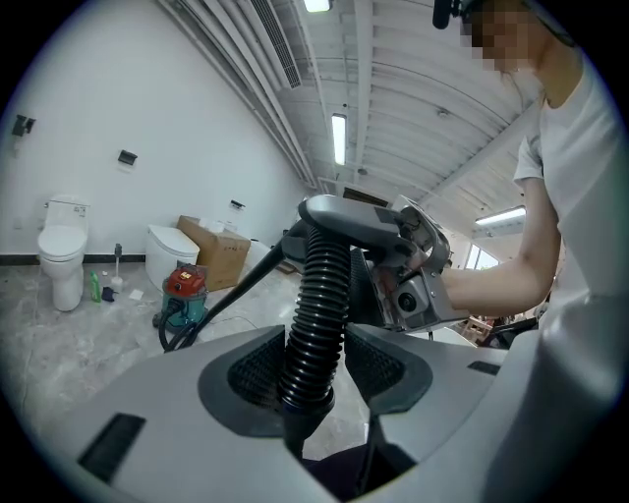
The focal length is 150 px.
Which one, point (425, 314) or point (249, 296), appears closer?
point (425, 314)

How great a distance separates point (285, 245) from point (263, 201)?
327.7 cm

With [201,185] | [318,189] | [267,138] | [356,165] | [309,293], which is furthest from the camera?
[318,189]

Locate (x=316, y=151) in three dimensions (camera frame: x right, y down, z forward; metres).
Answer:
(0.089, -2.279, 2.941)

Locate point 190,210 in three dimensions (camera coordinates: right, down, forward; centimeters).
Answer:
(-160.9, -56.6, 158.9)

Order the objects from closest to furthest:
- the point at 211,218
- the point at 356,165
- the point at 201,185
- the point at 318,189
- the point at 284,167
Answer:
the point at 201,185
the point at 211,218
the point at 356,165
the point at 284,167
the point at 318,189

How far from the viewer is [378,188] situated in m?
3.316

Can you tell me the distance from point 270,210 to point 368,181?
8.144 feet

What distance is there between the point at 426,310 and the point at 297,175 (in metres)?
4.370

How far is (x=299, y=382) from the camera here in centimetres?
7.3

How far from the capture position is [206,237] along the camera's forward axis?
4.208 feet

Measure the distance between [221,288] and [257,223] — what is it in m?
1.873

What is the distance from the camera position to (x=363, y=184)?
11.278 ft

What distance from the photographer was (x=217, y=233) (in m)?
1.378

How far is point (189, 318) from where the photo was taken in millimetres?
735

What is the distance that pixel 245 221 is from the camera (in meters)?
2.727

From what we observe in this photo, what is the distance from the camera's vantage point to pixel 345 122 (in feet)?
4.936

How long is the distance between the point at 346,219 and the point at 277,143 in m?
3.366

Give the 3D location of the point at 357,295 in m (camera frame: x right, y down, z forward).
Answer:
(0.049, 0.046, 0.158)

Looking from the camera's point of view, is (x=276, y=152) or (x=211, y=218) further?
(x=276, y=152)

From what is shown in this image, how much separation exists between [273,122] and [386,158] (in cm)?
204.7

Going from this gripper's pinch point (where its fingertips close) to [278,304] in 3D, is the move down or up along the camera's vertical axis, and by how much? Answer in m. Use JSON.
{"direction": "down", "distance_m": 0.604}

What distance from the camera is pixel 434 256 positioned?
110 millimetres

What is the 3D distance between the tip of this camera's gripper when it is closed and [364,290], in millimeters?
67

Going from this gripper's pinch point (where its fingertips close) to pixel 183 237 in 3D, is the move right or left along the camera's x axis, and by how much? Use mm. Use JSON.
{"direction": "left", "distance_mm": 1353}

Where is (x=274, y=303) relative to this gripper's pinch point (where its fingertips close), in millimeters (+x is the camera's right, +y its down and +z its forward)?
(-504, 589, 1737)

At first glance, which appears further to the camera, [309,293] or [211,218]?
[211,218]
